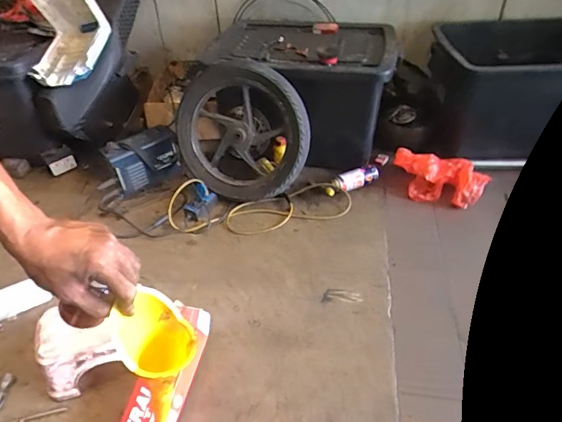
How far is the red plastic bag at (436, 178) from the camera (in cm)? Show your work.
Endpoints: (392, 163), (490, 181)
Real span ≈ 35.1 cm
Apparent span = √((490 - 392)² + (181 - 163)²) = 100 px
Focal length ≈ 410 px
Distance = focal length · real span / apparent span = 410 · 35.1 / 100 = 143.9 cm
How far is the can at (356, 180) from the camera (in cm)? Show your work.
Endpoints: (336, 185), (379, 170)
Real span ≈ 16.6 cm
Apparent span = √((379 - 336)² + (185 - 170)²) = 46 px
Distance = focal length · real span / apparent span = 410 · 16.6 / 46 = 148.0 cm
